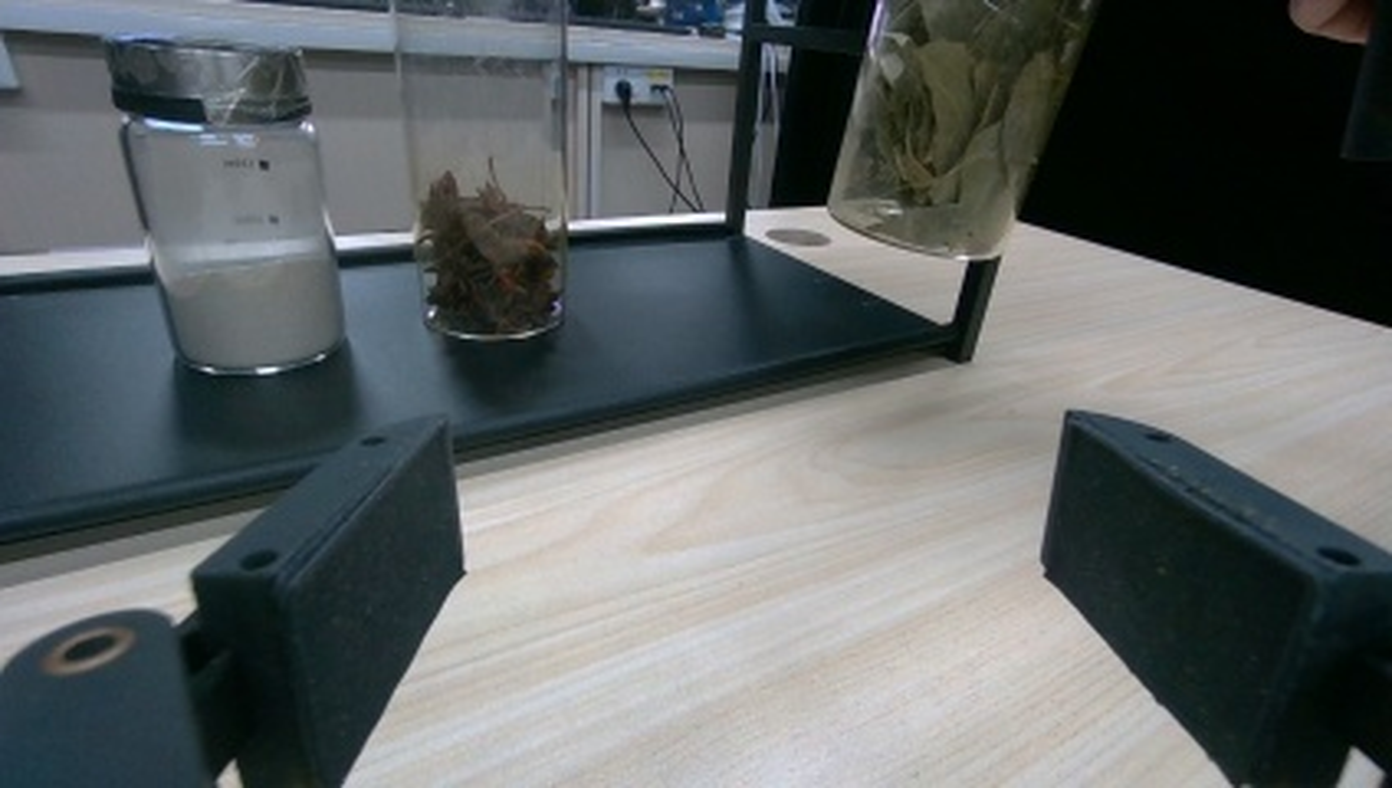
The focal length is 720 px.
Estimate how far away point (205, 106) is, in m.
0.215
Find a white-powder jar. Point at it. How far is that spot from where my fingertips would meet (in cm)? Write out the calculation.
Where the fingertips would meet: at (756, 441), depth ≈ 11.4 cm
White-powder jar: at (231, 205), depth ≈ 22.8 cm
Forward = object depth - fingertip depth = 22.8 - 11.4 = 11.4 cm
Right of the fingertips ≈ -15.9 cm
Down from the fingertips ≈ -6.9 cm
Straight-line distance = √(forward² + right² + down²) = √(11.4² + (-15.9)² + (-6.9)²) = 20.7 cm
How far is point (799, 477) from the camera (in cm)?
24.1
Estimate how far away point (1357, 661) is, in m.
0.061
